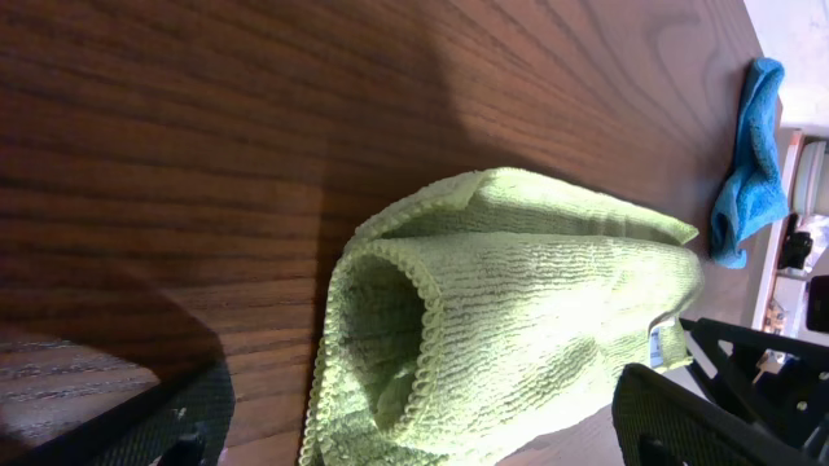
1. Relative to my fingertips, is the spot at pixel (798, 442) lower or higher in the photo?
lower
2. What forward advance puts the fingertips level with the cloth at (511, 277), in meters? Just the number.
0.030
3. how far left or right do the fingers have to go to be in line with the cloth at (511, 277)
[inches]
1.1 to the right
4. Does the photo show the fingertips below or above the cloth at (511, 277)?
below
